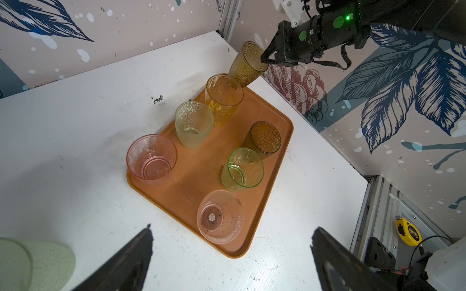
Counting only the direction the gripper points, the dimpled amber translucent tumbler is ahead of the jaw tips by 34 cm.
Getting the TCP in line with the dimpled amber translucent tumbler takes 4 cm right and 6 cm up.
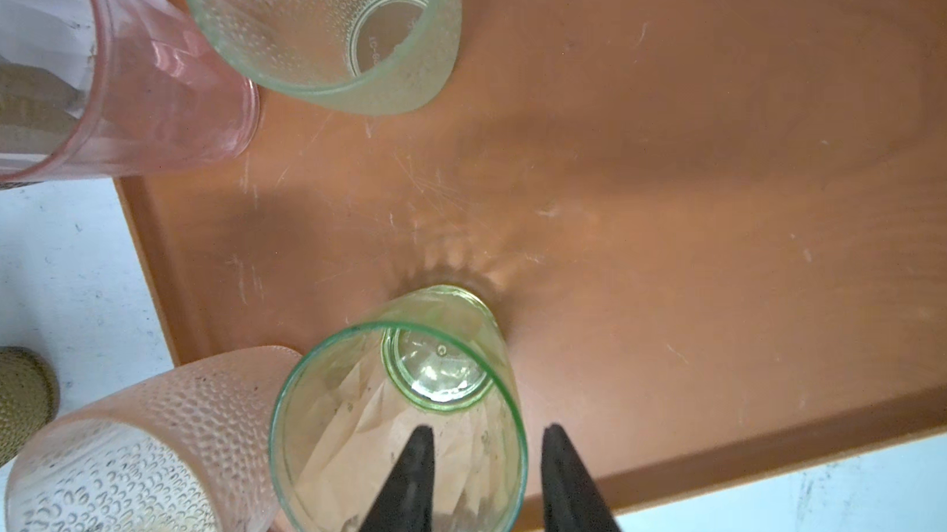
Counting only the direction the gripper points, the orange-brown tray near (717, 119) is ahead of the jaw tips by 11 cm.
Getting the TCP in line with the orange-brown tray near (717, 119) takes 10 cm right and 5 cm up.
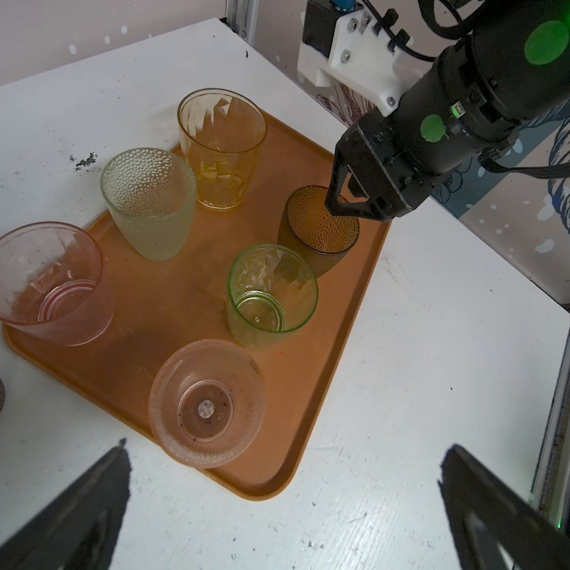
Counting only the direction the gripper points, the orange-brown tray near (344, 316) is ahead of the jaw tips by 23 cm.
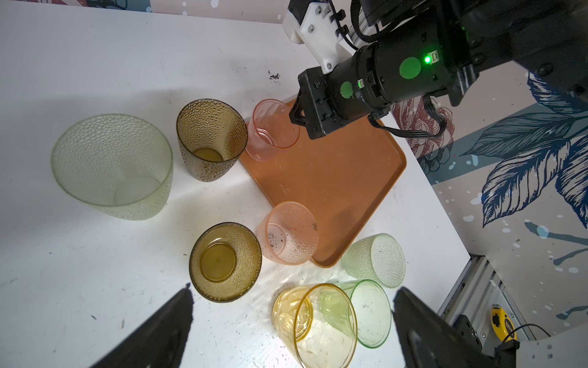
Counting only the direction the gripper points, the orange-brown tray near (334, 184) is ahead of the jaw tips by 30 cm.
